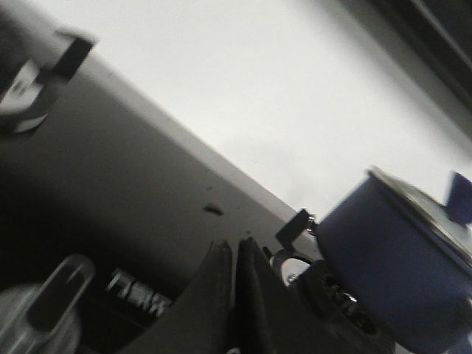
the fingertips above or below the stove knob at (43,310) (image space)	Above
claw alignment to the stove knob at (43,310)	Left by 97 mm, then down by 65 mm
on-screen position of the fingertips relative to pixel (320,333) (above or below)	Above
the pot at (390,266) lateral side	Right
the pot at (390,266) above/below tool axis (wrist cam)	Down by 106 mm
